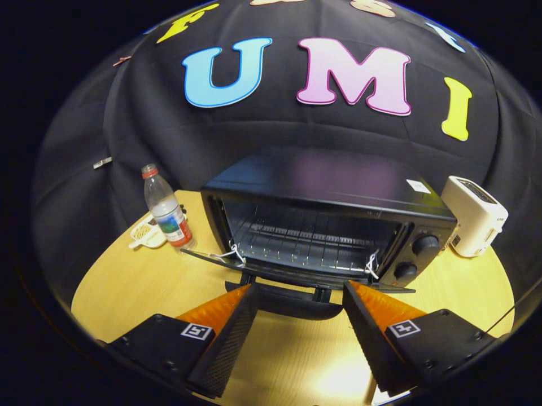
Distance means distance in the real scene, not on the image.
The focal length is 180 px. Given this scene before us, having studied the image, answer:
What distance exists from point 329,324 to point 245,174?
26.8 centimetres

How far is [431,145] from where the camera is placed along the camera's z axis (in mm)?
413

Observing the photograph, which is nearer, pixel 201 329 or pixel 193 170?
pixel 201 329

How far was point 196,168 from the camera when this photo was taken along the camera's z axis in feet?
2.076

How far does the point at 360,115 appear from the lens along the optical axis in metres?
0.436

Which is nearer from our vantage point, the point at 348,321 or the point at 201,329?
the point at 201,329

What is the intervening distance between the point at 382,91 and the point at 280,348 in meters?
0.701

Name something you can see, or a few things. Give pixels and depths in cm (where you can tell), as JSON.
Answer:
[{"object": "bare wire rack", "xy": [303, 239]}, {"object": "black toaster oven", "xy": [326, 192], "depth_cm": 19.7}, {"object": "white pop-up toaster", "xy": [473, 215]}, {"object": "clear plastic water bottle", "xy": [166, 208]}, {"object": "round wooden table", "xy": [139, 282]}]

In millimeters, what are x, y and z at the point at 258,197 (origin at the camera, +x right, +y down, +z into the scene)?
(-13, -7, 200)

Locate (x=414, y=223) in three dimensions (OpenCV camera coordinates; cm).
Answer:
(15.8, 2.5, 15.9)

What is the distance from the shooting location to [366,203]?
173 millimetres

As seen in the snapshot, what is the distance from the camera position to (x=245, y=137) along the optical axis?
54.6 centimetres

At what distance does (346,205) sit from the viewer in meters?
0.174

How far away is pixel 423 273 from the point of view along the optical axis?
0.242m

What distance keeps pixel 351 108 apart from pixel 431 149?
323 millimetres

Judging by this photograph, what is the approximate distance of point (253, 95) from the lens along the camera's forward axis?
18.15 inches

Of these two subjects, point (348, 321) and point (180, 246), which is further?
point (180, 246)

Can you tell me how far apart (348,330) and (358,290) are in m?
0.149
